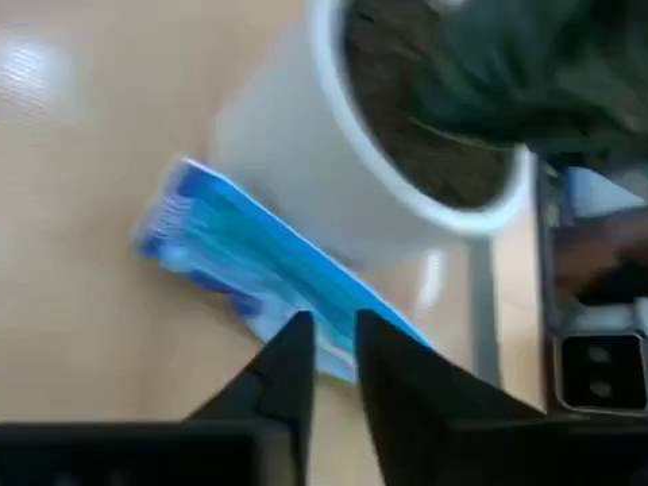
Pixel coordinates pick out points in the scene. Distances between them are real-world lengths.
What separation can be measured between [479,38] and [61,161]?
0.130m

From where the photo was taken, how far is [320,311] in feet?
0.522

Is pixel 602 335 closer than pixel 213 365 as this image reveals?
No

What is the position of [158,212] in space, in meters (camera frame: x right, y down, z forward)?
(-0.056, -0.010, 0.143)

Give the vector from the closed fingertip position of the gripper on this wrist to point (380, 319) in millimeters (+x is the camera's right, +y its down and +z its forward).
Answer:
(11, -3, -9)

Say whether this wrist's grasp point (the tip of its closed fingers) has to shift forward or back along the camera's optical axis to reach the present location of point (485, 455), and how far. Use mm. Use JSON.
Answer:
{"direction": "back", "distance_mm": 60}

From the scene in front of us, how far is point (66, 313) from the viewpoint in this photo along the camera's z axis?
126mm

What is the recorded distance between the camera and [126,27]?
15.8 centimetres

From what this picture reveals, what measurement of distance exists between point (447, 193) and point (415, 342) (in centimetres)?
6.2

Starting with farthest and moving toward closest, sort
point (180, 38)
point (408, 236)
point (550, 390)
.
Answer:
point (550, 390) > point (180, 38) > point (408, 236)

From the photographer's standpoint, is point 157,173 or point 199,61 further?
point 199,61

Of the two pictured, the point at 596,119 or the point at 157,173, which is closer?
the point at 596,119

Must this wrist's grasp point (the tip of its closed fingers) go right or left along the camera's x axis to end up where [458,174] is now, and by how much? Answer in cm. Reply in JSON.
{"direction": "right", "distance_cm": 4.0}

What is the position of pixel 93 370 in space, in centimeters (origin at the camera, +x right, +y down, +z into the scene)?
(-7.0, 3.9, 12.7)

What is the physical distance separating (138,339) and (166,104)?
0.087 m

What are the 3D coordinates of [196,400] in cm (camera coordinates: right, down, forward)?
(-4.3, 5.3, 14.3)

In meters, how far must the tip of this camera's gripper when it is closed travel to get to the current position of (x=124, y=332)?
0.070

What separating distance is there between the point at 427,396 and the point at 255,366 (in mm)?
28

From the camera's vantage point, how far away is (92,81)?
14.6 centimetres

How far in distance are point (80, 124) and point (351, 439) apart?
0.502 ft

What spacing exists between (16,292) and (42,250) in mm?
14

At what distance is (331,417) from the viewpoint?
17.0 cm

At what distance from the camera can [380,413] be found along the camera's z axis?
0.284 ft

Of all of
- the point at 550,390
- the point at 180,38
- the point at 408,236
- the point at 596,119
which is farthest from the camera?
the point at 550,390

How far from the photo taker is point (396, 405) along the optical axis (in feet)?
0.252

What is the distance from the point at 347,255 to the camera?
161 mm

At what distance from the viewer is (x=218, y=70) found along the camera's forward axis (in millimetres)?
178
